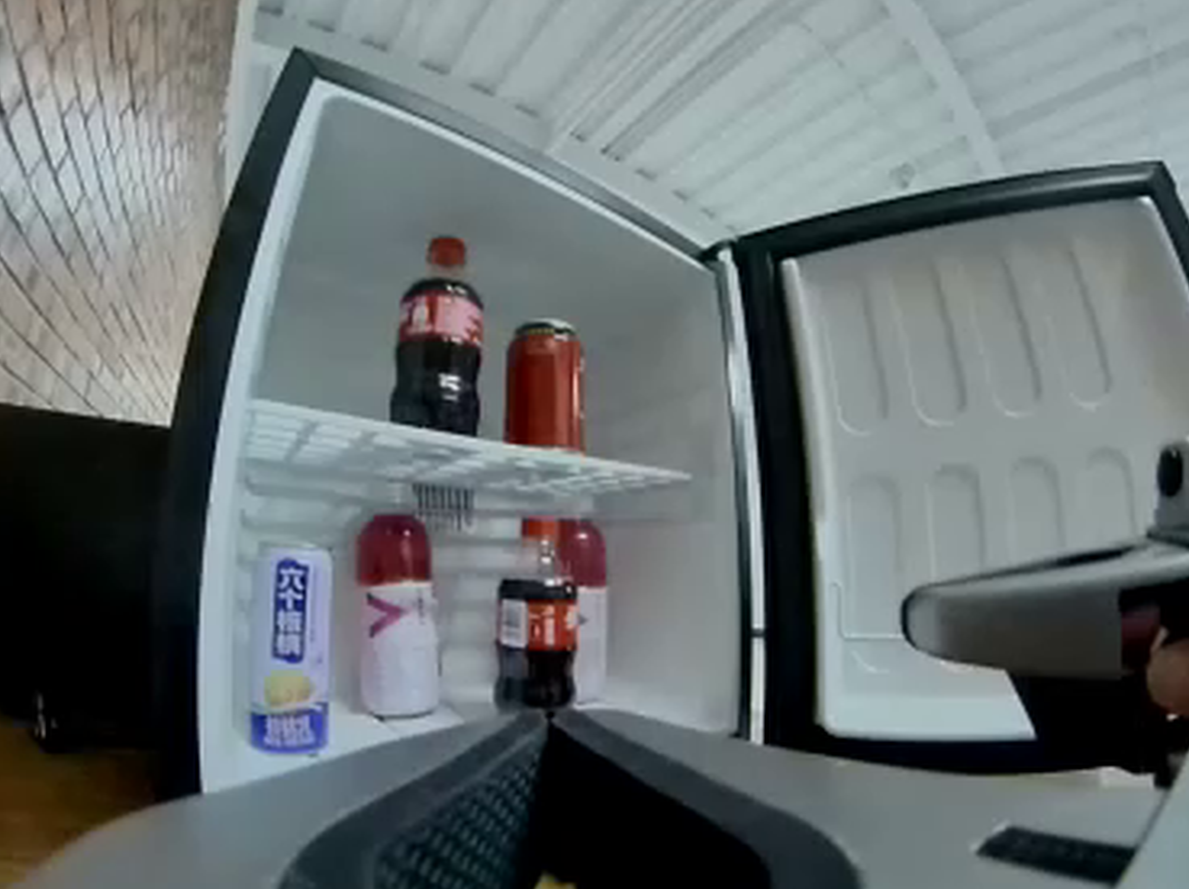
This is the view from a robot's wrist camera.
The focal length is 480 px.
Judging by eye, the bottle @ (439, 346) is 31.9 cm from the camera.
The bottle @ (439, 346) is roughly 5.8 cm across.
